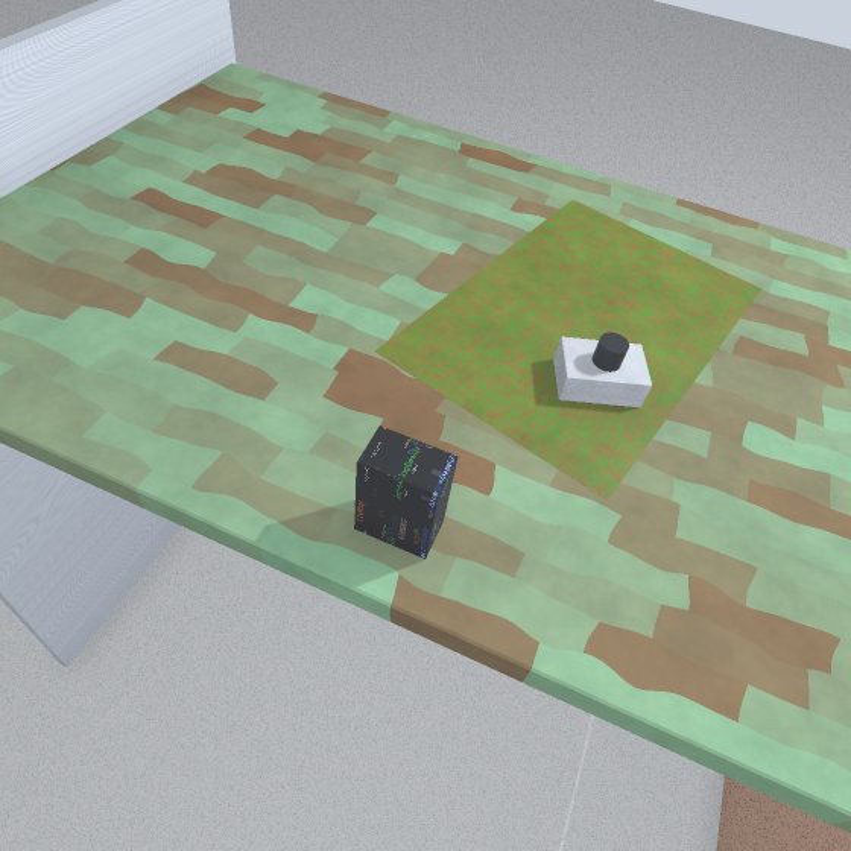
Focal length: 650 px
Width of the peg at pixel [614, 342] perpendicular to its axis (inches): 1.1
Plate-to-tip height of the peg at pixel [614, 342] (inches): 1.0
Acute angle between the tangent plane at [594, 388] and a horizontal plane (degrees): 89
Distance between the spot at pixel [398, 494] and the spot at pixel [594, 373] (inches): 10.2
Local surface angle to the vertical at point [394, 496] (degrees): 0
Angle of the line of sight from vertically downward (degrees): 40
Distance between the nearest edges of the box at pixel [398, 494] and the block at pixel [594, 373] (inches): 7.3
